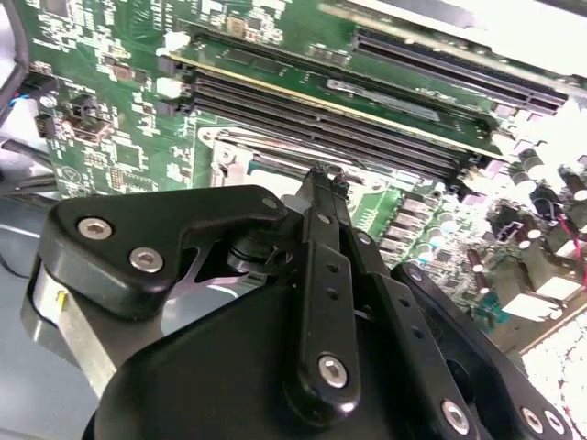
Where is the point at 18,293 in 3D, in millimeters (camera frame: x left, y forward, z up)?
(175, 231, -49)

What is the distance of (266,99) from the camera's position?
0.170 metres

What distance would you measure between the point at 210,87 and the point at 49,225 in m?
0.119

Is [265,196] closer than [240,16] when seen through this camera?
Yes

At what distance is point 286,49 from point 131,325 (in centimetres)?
13.2

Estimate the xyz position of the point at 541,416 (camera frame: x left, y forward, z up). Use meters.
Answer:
(-0.055, 0.079, -0.043)

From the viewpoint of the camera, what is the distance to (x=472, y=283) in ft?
0.766

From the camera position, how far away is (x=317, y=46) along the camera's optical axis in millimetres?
155

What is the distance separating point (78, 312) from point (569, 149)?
0.662 feet

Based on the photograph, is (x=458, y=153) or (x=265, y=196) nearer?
(x=265, y=196)

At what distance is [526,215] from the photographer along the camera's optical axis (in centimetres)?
19.2

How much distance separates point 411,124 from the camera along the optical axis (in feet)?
0.458

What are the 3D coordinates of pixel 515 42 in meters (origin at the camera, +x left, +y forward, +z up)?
(-0.051, 0.082, 0.040)

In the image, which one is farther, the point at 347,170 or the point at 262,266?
the point at 347,170

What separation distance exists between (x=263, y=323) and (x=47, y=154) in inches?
9.47

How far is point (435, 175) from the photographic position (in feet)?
0.596

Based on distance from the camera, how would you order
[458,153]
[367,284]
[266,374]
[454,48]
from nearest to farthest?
[266,374], [367,284], [454,48], [458,153]

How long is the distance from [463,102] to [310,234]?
10.3 cm

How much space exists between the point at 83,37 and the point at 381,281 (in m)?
0.173

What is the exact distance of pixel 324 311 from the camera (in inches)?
2.94

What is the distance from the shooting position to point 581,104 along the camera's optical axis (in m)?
0.153

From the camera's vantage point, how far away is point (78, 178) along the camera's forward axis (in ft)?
0.750

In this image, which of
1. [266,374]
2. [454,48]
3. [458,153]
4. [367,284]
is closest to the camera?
[266,374]
